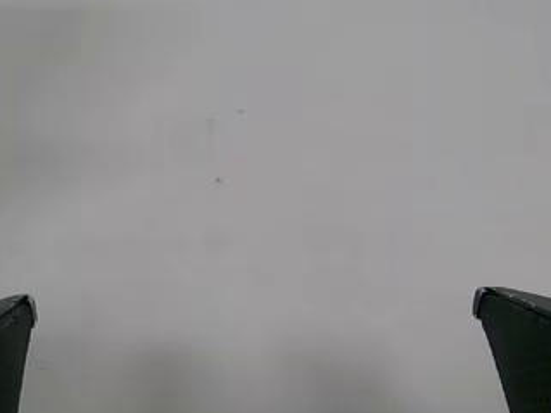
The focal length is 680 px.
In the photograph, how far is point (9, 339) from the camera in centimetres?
8.8

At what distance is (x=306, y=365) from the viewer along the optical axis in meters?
0.14

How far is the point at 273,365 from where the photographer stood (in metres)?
0.14

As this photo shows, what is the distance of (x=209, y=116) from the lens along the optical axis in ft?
0.64

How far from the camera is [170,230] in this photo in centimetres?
16.4

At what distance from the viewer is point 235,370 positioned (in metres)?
0.14

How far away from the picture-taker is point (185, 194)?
173 mm

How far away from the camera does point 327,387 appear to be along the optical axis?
13.7 centimetres

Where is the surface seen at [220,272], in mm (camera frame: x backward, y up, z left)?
(-157, -15, 13)

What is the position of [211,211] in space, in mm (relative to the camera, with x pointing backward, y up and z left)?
(-171, -1, 16)

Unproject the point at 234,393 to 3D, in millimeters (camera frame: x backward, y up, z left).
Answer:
(-135, -38, 8)

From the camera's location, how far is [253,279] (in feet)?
0.51
